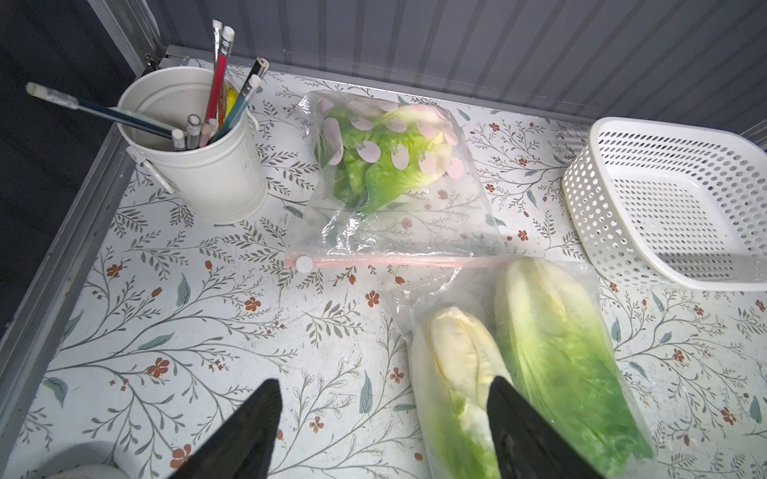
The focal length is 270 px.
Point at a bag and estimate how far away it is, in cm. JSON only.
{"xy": [424, 226], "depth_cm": 35.9}
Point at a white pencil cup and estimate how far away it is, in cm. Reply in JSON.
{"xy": [214, 175], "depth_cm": 24.4}
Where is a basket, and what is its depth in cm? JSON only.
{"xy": [664, 187], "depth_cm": 47.4}
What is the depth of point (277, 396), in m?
0.09
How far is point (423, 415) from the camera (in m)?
0.23
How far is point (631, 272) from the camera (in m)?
0.33
